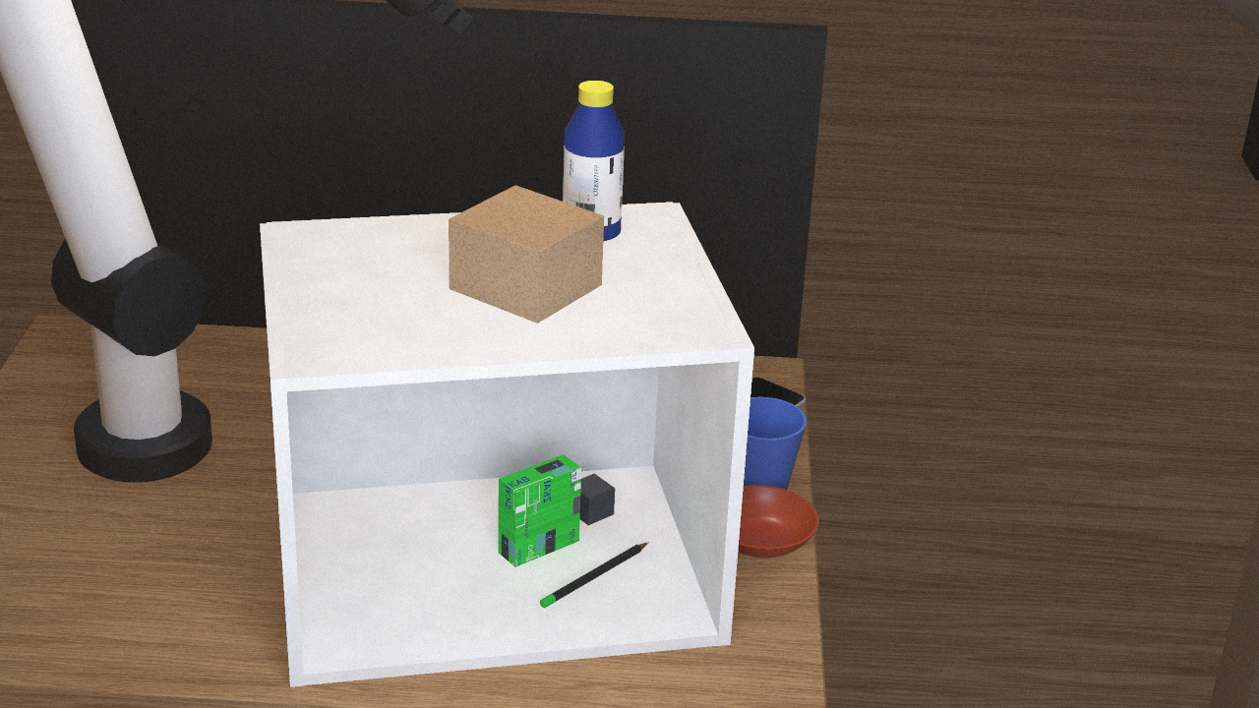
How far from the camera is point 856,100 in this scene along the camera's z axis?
525.6 centimetres

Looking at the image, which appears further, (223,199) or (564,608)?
(223,199)

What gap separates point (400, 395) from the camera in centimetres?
181.0

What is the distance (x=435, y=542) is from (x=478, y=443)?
122 millimetres

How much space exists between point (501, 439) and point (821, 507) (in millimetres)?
1711

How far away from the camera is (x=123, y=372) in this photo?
183.4cm

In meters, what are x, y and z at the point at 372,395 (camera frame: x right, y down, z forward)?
(-0.246, 0.040, 1.804)

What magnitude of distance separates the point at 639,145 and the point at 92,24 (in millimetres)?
662

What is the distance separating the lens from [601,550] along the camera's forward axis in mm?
1778

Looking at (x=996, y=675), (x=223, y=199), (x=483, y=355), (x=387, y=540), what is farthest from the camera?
(x=996, y=675)

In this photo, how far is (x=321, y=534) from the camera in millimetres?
1783

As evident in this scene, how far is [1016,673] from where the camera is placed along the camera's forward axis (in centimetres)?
308.7

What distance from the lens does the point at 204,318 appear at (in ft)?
7.936

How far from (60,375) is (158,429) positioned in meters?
0.229

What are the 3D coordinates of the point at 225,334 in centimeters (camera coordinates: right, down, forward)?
(-45.6, -2.2, 213.3)

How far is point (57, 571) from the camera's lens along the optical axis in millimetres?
1735

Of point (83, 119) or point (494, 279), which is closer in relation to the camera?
point (494, 279)
